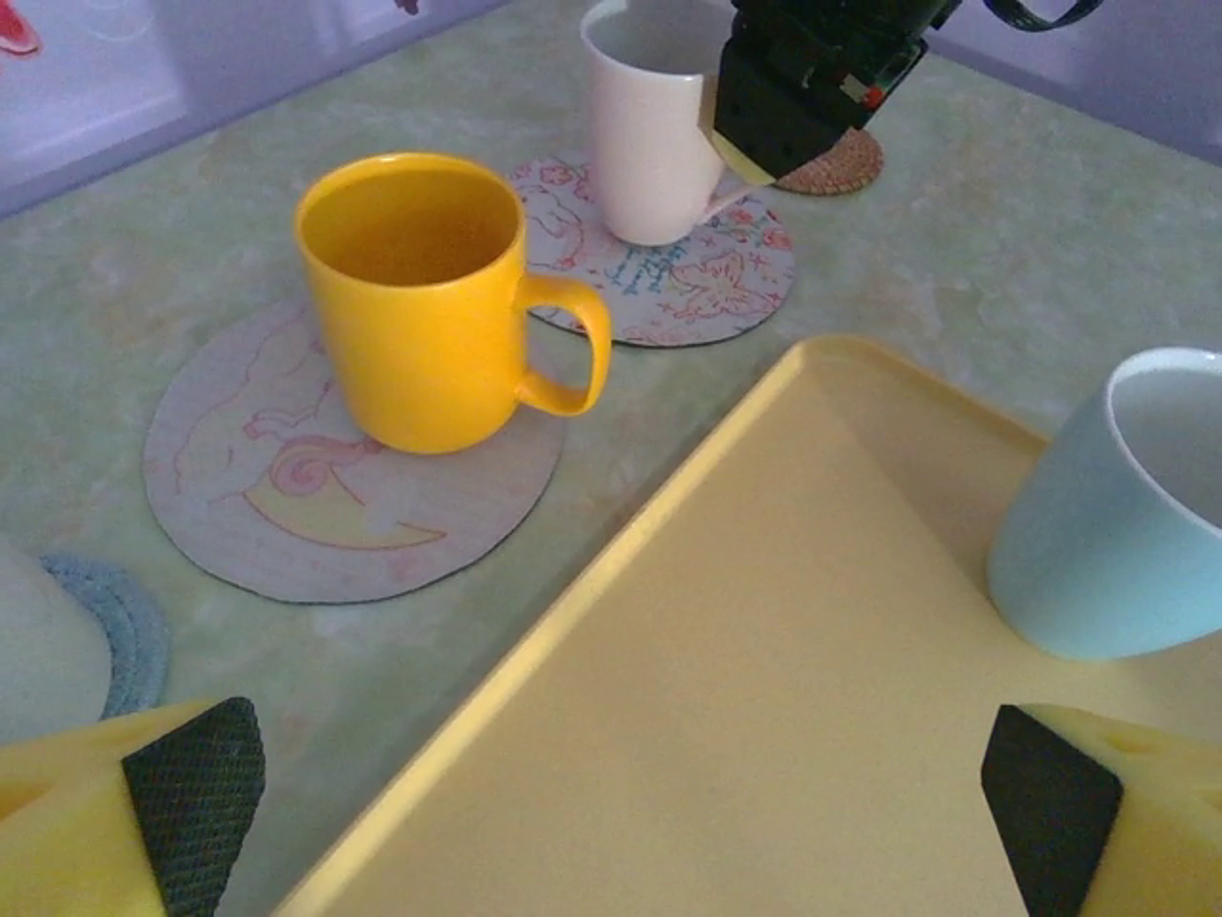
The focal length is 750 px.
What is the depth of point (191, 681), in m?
0.26
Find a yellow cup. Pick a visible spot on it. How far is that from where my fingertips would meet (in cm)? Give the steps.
Where the fingertips would meet: pixel (619, 692), depth: about 9.5 cm
Yellow cup: pixel (409, 237), depth: about 30.7 cm
Ahead = object depth - fingertip depth = 30.7 - 9.5 = 21.2 cm
Right of the fingertips: about -8.4 cm
Down from the fingertips: about -12.0 cm
Total distance = sqrt(ahead^2 + right^2 + down^2) = sqrt(21.2^2 + (-8.4)^2 + (-12.0)^2) = 25.8 cm
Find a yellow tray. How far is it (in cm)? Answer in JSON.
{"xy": [739, 725], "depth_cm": 26.6}
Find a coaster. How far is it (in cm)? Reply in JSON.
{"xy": [270, 488], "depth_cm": 31.0}
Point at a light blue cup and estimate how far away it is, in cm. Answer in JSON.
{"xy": [1104, 554], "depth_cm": 23.8}
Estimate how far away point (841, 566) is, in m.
0.31
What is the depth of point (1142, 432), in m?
0.27
